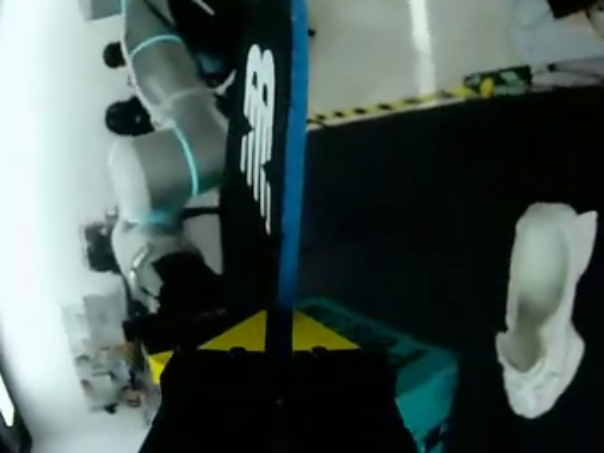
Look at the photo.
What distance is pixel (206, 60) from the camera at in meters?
1.9
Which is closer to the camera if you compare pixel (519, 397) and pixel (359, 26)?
pixel (519, 397)
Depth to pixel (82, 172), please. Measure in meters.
2.5
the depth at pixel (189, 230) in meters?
3.1
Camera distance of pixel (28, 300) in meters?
2.4
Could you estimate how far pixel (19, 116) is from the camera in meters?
2.2
